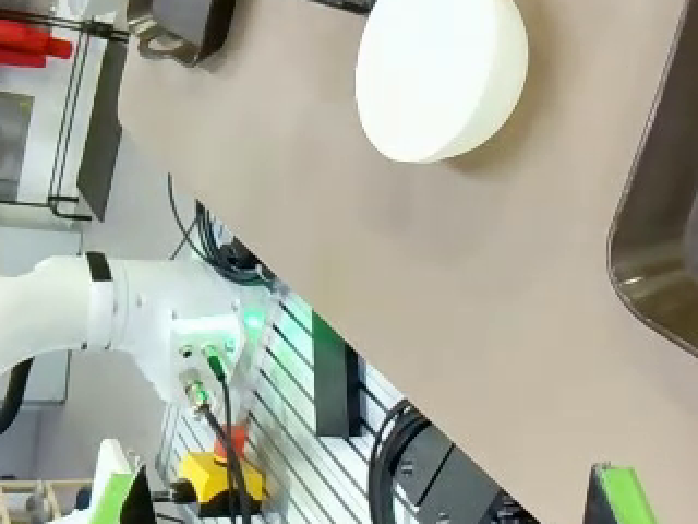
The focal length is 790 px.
Q: Is the distance from the camera to the spot at x=352, y=457 greater than the distance to the spot at x=308, y=108?
A: Yes
B: No
A: A
Q: depth of the spot at x=62, y=426
A: 105.4 inches
B: 360.5 inches
C: 666.8 inches
D: 194.9 inches
A: D
Q: Give me the depth of the spot at x=101, y=177.
A: 296.5 inches
B: 177.6 inches
C: 495.1 inches
A: B
Q: Which one is more distant from the lens: the spot at x=378, y=391 or the spot at x=633, y=459?
A: the spot at x=633, y=459
B: the spot at x=378, y=391
A: B
Q: What is the distance between the camera and the spot at x=90, y=407?
A: 86.0 inches
B: 345.6 inches
C: 172.4 inches
D: 42.9 inches
A: C
